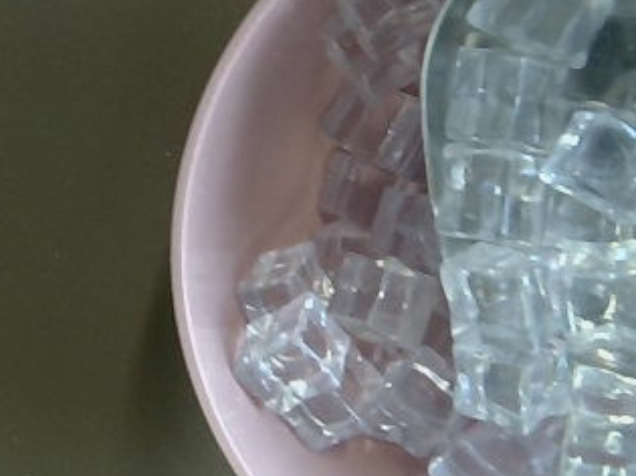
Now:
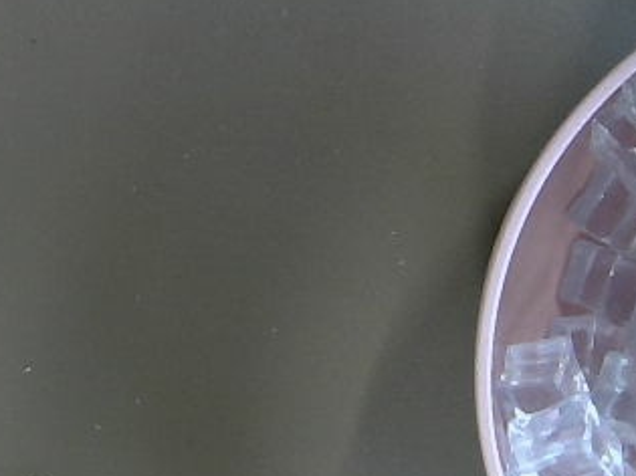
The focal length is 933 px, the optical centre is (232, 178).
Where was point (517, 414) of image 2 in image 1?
[263, 314]
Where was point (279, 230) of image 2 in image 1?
[58, 157]
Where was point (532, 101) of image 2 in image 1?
hidden
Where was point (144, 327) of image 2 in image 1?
out of view
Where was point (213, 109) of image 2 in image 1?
out of view
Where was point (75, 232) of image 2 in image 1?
out of view
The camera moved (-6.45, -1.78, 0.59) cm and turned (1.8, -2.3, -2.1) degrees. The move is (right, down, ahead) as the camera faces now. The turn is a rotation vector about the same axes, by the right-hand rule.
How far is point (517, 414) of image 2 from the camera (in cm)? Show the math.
In image 1: (263, 314)
Lens distortion: small
Without the rotation = (263, 314) rotated by (-1.8, 2.3, 2.1) degrees = (295, 346)
Disparity in x = 295 − 517 = -222 px
Pixels from centre = 295 − 232 = 63 px
Depth = (focal length × move right − pixels from centre × move ahead) ÷ disparity = (933 × (-6.45) − 63 × 0.59) ÷ (-222) = (-6017.85 − 37.17) ÷ (-222) = -6055.02 ÷ (-222) = 27.3 cm
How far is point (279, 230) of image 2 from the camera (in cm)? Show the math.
In image 1: (58, 157)
Lens distortion: small
Without the rotation = (58, 157) rotated by (-1.8, 2.3, 2.1) degrees = (97, 181)
Disparity in x = 97 − 279 = -182 px
Pixels from centre = 97 − 232 = -135 px
Depth = (focal length × move right − pixels from centre × move ahead) ÷ disparity = (933 × (-6.45) − (-135) × 0.59) ÷ (-182) = (-6017.85 − (-79.65)) ÷ (-182) = -5938.2 ÷ (-182) = 32.6 cm
